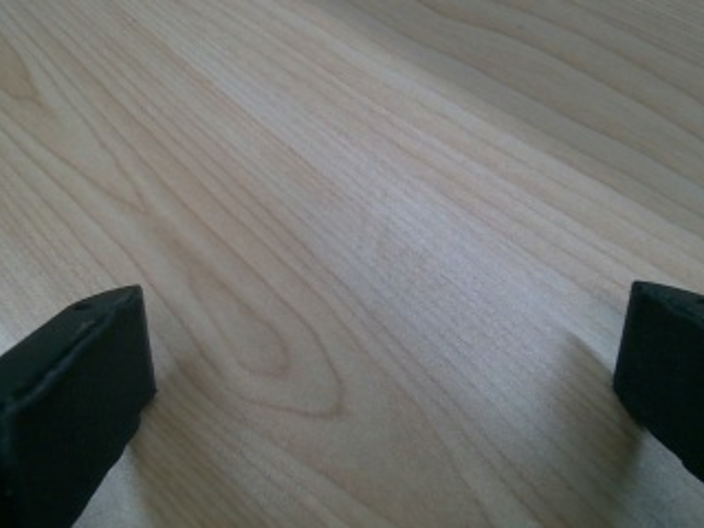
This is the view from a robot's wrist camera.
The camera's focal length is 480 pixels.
Query: How far is it from pixel <546, 434> over to pixel <537, 166>? I need it in meters.
Result: about 0.066 m
Query: Looking at this photo, would you say pixel <522, 383> is nearer to the camera than pixel <630, 135>?
Result: yes
Query: For this image, determine the depth of pixel <537, 166>. I need it in meters.
Result: about 0.123 m
Query: What distance is pixel <566, 344> from the camera at? I need it in meters.
Result: about 0.102 m
